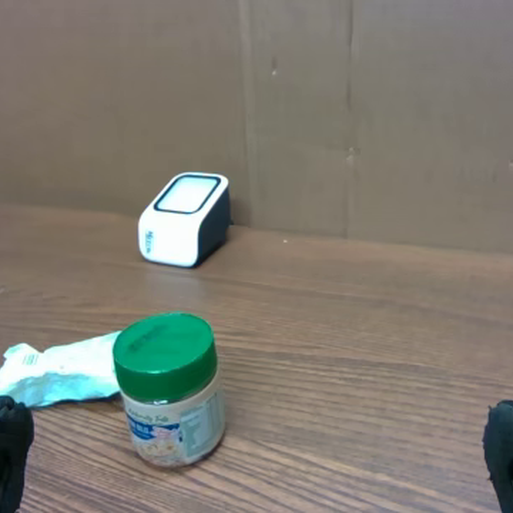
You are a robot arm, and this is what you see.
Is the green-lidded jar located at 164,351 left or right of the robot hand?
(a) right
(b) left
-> b
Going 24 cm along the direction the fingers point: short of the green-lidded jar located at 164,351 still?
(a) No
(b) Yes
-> a
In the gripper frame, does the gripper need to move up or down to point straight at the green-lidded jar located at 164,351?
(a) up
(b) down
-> b
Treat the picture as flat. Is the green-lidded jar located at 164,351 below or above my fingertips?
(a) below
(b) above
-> b
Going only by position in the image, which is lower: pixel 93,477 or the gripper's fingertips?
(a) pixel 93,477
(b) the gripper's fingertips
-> a
